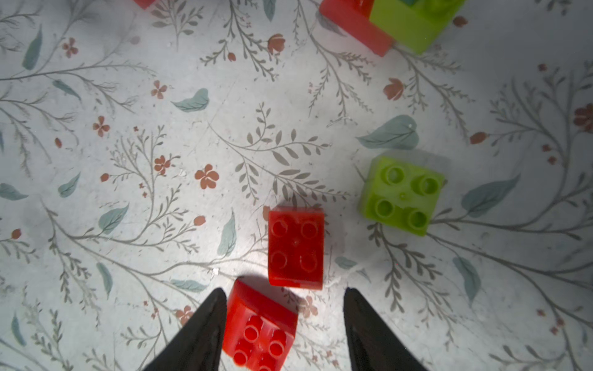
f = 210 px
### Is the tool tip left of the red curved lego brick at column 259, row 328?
no

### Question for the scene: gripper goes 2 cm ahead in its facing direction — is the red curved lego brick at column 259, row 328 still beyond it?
no

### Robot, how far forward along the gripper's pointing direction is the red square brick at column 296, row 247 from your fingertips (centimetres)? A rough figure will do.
3 cm

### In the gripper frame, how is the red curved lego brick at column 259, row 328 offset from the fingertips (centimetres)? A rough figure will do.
2 cm left, 4 cm down, 1 cm forward

